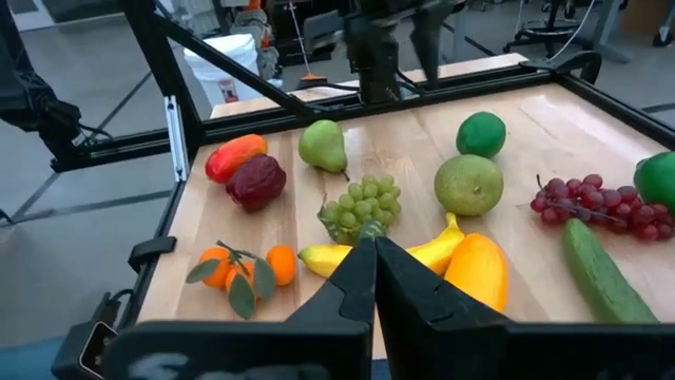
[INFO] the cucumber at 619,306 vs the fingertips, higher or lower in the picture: lower
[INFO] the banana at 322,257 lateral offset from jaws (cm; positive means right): -2.9
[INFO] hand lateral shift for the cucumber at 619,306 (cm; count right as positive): 22.3
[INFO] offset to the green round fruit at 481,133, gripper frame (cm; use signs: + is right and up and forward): 18.8, -3.5, 37.9
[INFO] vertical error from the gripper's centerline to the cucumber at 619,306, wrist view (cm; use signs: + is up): -13.3
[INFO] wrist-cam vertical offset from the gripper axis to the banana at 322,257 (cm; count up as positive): -14.2
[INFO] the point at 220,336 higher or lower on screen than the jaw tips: lower
